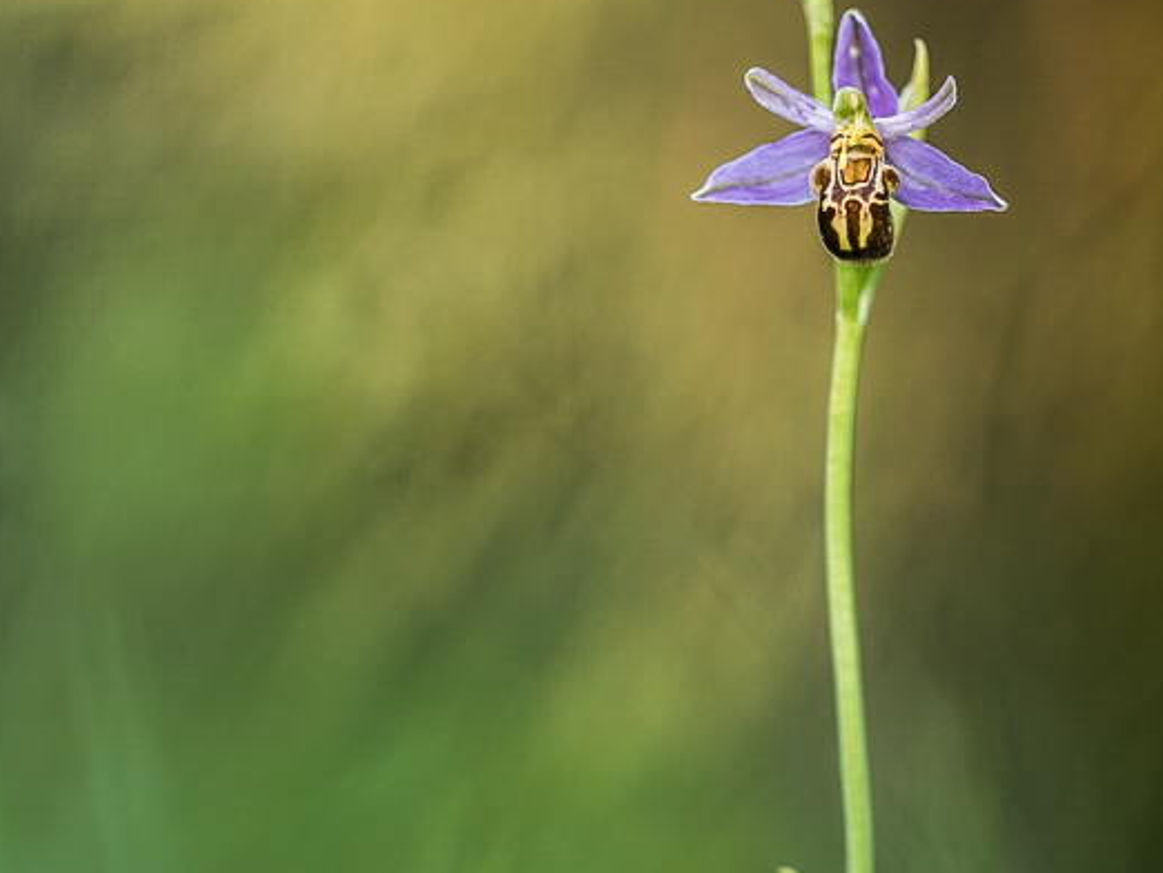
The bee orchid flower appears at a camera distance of 170mm.
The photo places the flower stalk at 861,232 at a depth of 167mm.
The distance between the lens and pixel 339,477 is 241mm.
